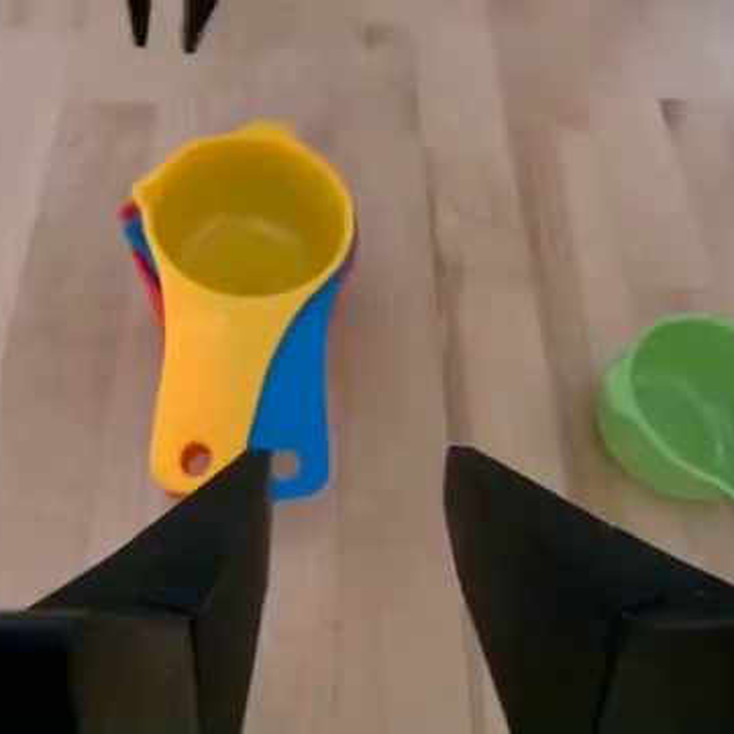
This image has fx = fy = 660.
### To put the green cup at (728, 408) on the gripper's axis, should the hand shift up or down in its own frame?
Go down.

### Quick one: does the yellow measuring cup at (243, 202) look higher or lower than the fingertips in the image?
In the image, the yellow measuring cup at (243, 202) appears higher than the fingertips.

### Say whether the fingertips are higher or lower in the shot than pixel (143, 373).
The fingertips are lower in the shot.

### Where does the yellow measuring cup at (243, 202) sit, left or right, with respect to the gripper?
Left, I think.

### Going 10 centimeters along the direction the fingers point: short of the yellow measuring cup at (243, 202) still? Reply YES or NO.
YES

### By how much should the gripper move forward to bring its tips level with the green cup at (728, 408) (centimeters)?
That'd be 16 centimeters.

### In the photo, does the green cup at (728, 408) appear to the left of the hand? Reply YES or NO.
NO

